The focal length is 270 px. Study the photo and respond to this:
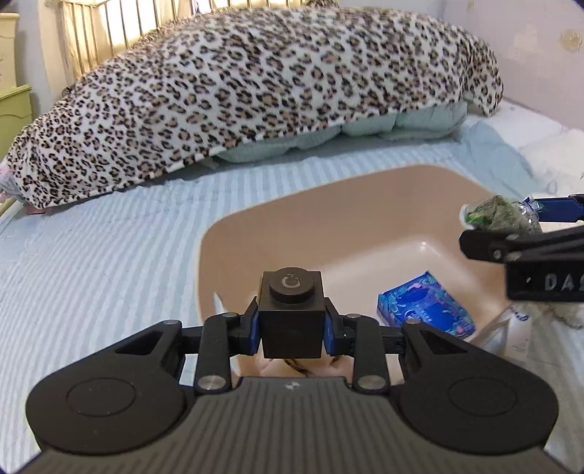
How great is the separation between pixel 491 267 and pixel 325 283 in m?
0.20

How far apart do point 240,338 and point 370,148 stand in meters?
0.61

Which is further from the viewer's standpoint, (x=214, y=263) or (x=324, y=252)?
(x=324, y=252)

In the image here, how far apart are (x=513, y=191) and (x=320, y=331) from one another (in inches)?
22.34

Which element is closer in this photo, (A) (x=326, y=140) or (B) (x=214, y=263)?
(B) (x=214, y=263)

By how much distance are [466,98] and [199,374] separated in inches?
33.91

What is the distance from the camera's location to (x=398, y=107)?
0.54 metres

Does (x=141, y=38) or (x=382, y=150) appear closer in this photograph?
(x=382, y=150)

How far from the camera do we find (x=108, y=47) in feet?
3.88

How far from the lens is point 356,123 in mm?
614

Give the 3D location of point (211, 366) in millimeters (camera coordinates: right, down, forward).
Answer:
(-23, 36, 67)

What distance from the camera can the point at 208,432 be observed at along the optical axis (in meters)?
0.04

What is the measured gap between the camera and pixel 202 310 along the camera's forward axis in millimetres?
173

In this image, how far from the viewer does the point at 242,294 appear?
0.29m

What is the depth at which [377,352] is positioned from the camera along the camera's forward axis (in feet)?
0.24

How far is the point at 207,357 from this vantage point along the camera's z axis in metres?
0.07

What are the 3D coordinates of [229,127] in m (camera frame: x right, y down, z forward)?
(-0.132, -0.228, 0.524)

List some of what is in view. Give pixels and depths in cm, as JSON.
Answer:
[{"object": "bin", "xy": [226, 233], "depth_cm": 26.0}, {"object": "blue patterned packet", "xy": [425, 310], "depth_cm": 23.4}, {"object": "small black cube", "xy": [291, 314], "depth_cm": 11.9}, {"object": "striped sheet", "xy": [91, 255], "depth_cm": 38.6}]
